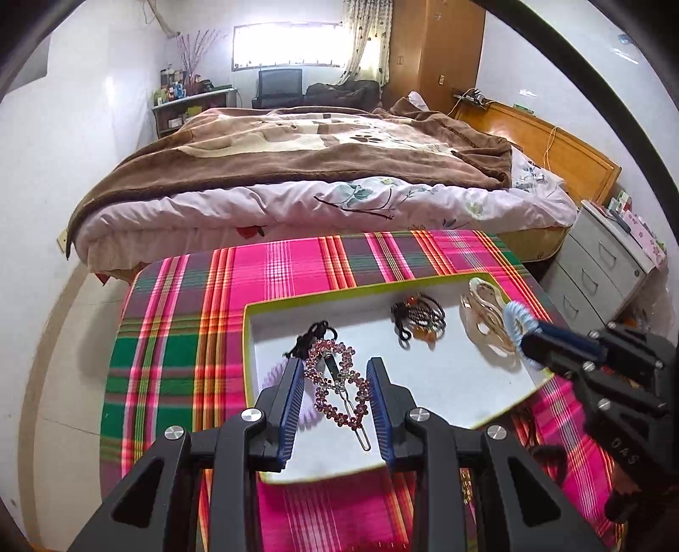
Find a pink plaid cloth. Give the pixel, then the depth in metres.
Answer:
[297, 263], 0.314 metres

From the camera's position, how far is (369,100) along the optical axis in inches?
74.43

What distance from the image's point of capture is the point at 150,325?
0.764ft

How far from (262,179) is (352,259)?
1.332 ft

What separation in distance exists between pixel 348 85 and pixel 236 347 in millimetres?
2662

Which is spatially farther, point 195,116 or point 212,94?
point 212,94

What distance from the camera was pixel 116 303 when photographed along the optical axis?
0.852m

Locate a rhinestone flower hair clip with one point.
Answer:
(340,384)

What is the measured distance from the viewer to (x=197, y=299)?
0.264 m

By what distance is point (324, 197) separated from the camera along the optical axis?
565 millimetres

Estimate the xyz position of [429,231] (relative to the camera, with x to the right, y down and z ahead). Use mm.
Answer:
(148, -104, 387)

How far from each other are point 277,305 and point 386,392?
160 millimetres

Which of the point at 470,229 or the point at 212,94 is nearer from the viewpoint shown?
the point at 470,229

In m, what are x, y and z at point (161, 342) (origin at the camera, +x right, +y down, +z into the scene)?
(-0.179, 0.047, 0.221)

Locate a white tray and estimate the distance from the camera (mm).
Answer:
(450,374), 223 mm

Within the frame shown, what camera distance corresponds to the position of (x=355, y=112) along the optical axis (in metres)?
1.567

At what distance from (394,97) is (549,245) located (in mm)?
1968

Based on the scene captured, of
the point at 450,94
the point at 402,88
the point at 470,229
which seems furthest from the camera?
the point at 402,88

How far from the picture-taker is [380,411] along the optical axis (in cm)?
8.5

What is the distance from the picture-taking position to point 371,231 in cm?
60.7
